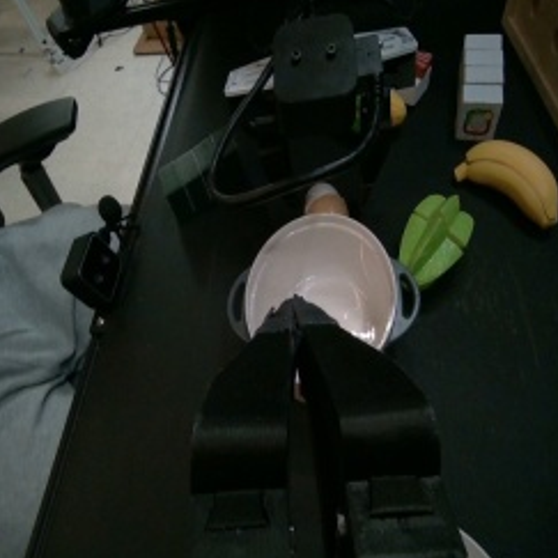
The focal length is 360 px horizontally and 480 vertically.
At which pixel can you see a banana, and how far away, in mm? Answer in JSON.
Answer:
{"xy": [508, 175], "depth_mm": 314}

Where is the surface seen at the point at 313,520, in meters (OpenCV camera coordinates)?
(0.024, 0.128, 0.256)

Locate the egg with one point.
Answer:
[329, 203]

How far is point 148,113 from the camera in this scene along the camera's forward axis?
1769 mm

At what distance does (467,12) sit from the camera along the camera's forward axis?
1.509 feet

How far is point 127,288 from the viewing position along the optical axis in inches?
15.00

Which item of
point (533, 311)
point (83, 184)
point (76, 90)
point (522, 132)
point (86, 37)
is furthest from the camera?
point (76, 90)

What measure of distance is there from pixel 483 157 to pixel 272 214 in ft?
0.674

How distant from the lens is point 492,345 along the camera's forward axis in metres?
0.281

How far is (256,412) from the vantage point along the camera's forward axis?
77 millimetres

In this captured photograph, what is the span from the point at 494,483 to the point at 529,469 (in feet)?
0.079

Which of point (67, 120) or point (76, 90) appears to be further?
point (76, 90)

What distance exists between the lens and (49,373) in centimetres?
49.5

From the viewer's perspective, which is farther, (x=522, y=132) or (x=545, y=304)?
(x=522, y=132)

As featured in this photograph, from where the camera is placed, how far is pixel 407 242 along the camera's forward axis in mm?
302

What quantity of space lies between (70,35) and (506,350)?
746 mm

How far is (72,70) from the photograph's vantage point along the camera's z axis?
6.927 feet

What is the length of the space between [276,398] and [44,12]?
3.223 metres

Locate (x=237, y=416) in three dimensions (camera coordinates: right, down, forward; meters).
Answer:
(-0.009, 0.021, 0.075)

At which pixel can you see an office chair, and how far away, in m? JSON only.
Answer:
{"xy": [28, 155], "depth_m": 0.670}
